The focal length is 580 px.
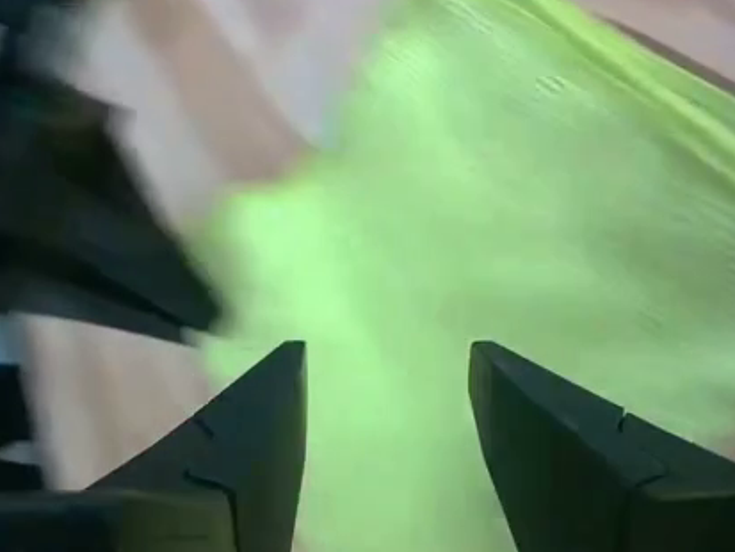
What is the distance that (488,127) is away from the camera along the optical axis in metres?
0.17

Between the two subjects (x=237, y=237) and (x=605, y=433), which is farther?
(x=237, y=237)

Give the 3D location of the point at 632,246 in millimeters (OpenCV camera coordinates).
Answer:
(63, -7, 139)

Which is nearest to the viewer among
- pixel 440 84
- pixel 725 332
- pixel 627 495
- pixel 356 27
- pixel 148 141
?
pixel 627 495

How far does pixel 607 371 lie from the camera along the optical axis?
0.14m

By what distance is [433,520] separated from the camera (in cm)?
16.9

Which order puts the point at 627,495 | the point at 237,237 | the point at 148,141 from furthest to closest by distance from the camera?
the point at 148,141, the point at 237,237, the point at 627,495

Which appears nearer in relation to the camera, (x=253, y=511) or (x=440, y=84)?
(x=253, y=511)

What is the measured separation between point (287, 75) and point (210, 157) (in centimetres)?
5.8

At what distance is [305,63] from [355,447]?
0.15 metres

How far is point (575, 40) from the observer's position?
153 millimetres

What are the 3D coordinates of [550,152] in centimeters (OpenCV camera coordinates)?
(4.9, -3.3, 15.5)

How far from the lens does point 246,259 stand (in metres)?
0.24

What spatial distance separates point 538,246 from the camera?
155 millimetres

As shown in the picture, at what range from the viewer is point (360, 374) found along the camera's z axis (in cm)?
19.2

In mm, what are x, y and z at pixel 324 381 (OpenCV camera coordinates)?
(-15, 37, 202)

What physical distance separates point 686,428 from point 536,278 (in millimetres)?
49

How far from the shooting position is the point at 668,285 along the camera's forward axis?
133mm

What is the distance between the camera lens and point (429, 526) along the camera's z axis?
170 mm

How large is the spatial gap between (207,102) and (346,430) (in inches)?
6.68

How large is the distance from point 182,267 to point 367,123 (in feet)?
0.26

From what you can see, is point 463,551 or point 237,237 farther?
point 237,237

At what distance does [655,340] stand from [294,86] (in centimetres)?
16.2
